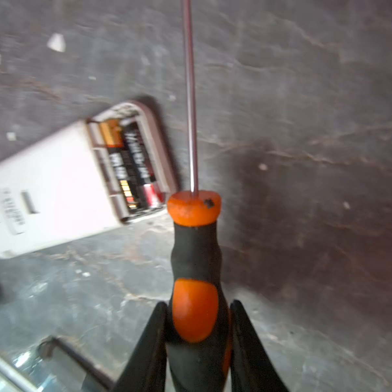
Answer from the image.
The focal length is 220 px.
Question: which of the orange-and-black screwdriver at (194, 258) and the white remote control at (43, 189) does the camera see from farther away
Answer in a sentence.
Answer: The white remote control lies farther out.

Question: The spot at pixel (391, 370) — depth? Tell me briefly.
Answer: Looks like 0.105 m.

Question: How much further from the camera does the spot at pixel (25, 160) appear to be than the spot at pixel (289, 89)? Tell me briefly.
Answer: Roughly 0.027 m.

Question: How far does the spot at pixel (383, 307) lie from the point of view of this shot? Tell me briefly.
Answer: About 0.100 m.

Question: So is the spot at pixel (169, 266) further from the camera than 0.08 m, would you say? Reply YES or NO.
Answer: YES

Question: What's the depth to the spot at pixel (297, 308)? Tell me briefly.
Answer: Roughly 0.111 m.

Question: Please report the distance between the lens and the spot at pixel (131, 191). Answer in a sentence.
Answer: I'd estimate 0.109 m.

